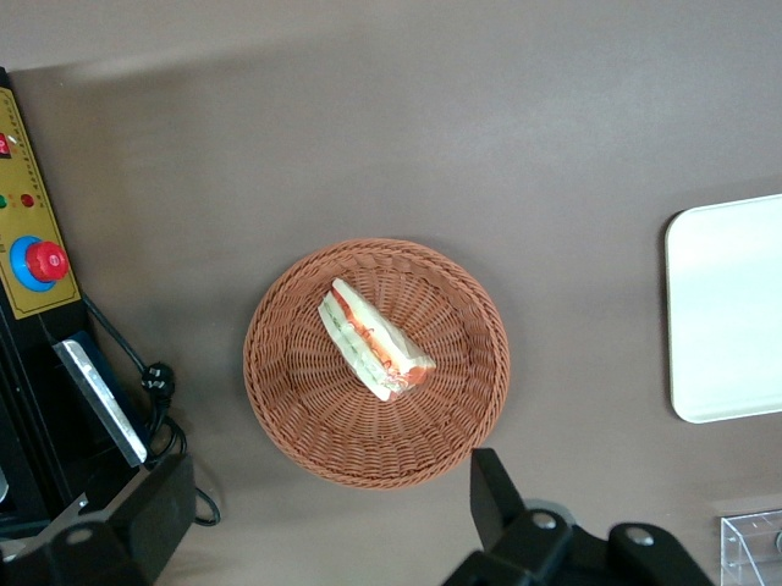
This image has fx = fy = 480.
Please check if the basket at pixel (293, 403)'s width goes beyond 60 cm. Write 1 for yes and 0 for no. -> 0
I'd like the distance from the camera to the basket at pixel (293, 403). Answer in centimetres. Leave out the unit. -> 56.5
